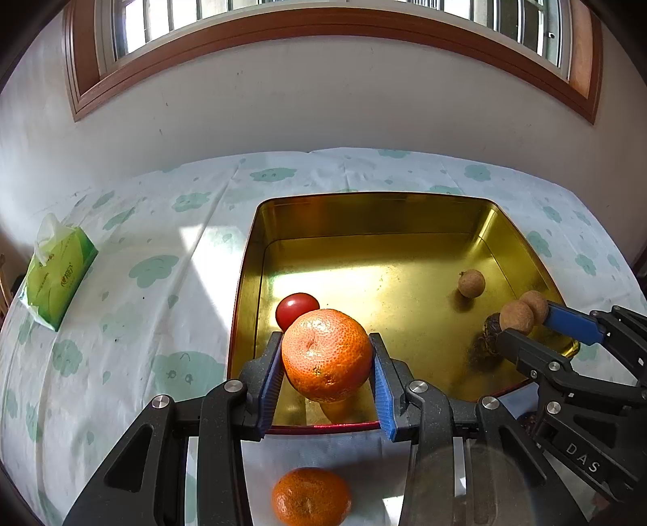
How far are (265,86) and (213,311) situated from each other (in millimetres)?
463

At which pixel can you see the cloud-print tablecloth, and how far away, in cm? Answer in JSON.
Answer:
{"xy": [134, 283], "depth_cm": 20.8}

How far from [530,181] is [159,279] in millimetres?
636

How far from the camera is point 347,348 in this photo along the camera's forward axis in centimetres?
9.5

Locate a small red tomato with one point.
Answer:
(296, 310)

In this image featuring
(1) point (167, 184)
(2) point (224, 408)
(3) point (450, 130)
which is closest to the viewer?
(2) point (224, 408)

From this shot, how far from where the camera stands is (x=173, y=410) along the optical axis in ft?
0.206

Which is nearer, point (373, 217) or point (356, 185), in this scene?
point (373, 217)

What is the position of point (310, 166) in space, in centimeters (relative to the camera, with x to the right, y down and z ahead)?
(-2.2, -16.0, 34.6)

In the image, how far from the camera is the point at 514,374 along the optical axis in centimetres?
14.3

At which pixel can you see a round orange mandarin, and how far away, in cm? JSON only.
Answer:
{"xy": [326, 355], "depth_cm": 9.3}

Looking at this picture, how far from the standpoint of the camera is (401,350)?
166 millimetres

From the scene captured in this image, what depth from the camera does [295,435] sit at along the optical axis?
0.129 meters

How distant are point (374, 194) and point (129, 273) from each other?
0.901 ft

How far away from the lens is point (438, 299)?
0.194 metres

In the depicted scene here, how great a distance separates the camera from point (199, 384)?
148 mm

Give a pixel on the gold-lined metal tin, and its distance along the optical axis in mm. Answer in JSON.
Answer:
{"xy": [376, 215], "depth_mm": 225}

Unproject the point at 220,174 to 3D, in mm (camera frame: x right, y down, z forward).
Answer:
(-166, -157, 346)

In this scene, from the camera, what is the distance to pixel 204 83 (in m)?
0.371

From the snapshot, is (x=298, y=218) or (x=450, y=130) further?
(x=450, y=130)

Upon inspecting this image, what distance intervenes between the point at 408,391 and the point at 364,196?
0.173 meters
